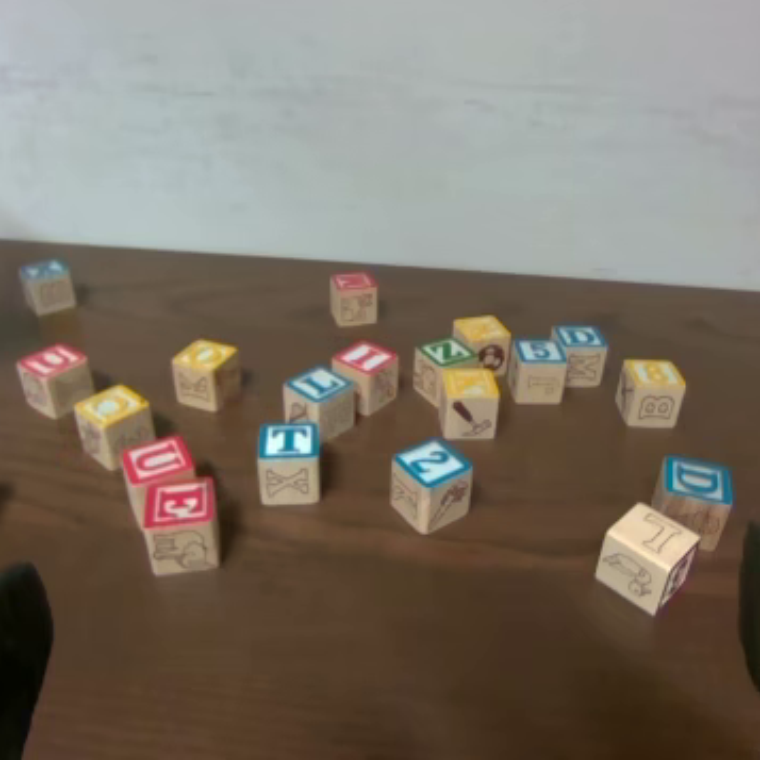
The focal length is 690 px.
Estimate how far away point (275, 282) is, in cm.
58.9
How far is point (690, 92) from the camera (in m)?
0.53
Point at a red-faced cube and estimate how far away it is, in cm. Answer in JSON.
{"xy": [365, 365], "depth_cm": 41.5}
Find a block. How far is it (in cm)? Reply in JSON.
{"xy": [648, 543], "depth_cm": 29.9}
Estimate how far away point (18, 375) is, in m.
0.45
